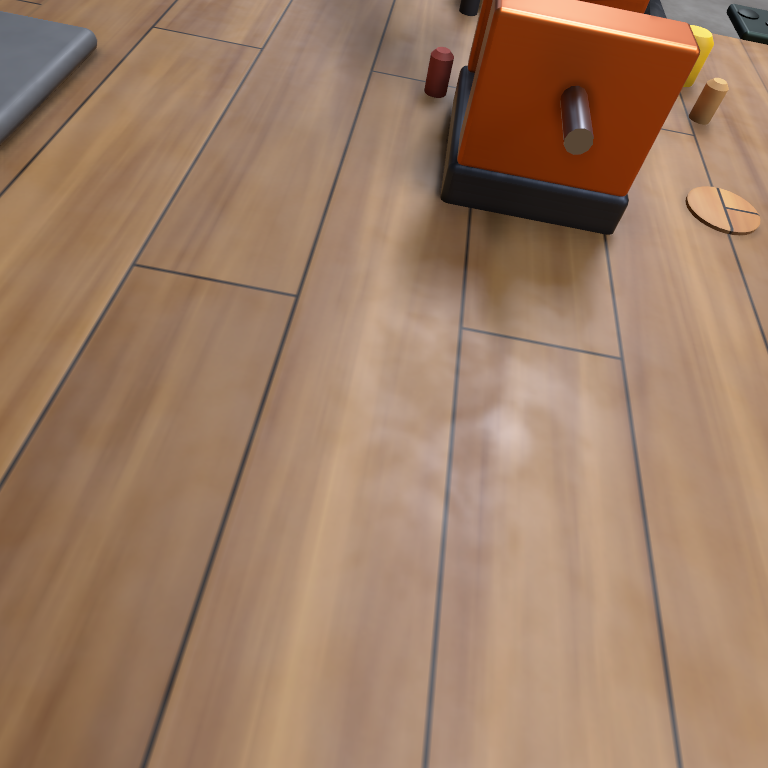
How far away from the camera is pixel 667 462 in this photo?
32.6 centimetres

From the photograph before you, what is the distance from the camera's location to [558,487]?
308 millimetres

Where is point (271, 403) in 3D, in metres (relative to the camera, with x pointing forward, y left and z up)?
(0.316, 0.058, -0.010)

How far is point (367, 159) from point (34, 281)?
0.247 m

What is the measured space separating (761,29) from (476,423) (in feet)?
2.340

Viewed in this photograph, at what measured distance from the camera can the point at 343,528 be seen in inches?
11.00

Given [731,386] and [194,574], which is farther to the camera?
[731,386]

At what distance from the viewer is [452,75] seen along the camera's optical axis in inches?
22.25

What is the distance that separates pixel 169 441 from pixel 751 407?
0.326 m

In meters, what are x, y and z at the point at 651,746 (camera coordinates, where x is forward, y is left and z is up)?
(0.241, -0.105, -0.143)

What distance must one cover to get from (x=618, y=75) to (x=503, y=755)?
1.178 feet

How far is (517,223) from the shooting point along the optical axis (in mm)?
439

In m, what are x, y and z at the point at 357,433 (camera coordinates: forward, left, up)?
(0.312, 0.014, -0.025)

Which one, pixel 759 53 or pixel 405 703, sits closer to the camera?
pixel 405 703

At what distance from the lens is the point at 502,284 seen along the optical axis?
396mm

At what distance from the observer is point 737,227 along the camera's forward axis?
0.466 meters

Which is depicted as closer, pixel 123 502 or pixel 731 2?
pixel 123 502

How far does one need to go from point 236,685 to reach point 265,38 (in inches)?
21.47

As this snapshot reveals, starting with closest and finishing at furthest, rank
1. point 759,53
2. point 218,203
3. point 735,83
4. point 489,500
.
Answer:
point 489,500, point 218,203, point 735,83, point 759,53

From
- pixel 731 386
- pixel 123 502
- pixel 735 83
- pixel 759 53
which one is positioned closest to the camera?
pixel 123 502

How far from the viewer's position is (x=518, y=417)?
0.332 meters

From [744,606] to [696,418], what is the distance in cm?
10.7

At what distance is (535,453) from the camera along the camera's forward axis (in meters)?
0.319
